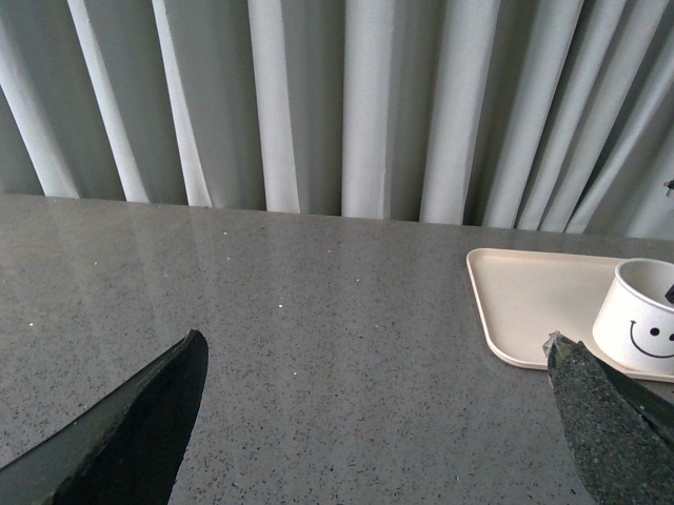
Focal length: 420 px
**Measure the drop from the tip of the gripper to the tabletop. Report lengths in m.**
0.237

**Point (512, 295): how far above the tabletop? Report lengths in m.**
0.000

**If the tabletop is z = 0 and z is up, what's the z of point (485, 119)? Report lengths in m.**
0.166

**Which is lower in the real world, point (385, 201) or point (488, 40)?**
point (385, 201)

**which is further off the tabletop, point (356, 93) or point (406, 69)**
point (406, 69)

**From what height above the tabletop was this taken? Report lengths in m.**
0.309

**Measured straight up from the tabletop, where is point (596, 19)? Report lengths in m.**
0.298

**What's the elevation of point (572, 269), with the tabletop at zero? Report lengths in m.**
0.000

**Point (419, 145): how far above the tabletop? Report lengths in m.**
0.119

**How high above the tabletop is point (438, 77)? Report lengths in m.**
0.223

